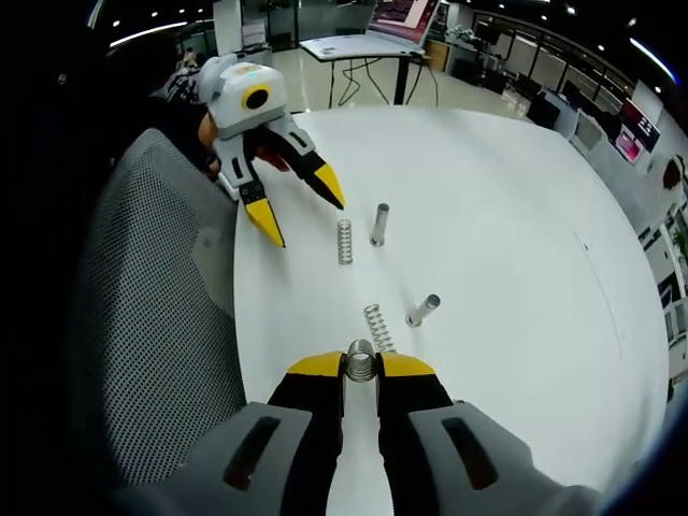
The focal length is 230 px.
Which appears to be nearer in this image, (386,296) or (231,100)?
(231,100)

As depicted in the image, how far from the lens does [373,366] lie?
0.112m

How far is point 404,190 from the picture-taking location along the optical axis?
30.7 cm

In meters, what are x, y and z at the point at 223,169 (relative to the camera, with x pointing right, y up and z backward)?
(-0.122, 0.081, -0.179)

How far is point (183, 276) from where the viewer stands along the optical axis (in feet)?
0.627

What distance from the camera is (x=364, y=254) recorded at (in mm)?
252

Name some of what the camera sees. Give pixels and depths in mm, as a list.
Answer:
- spring (361, 357): 117 mm

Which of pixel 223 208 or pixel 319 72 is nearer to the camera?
pixel 223 208

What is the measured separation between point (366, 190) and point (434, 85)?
3.511 m

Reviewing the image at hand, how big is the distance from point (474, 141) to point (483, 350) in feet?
1.414

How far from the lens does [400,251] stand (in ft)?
0.835

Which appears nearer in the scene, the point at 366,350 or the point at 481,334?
the point at 366,350

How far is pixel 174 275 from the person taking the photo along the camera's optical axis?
180mm

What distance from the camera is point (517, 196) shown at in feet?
1.047

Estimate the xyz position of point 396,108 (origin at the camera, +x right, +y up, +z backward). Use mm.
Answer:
(106, 360, -466)

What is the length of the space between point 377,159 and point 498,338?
1.009ft

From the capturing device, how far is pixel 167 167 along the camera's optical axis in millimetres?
183

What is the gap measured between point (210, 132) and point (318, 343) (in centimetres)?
25.1
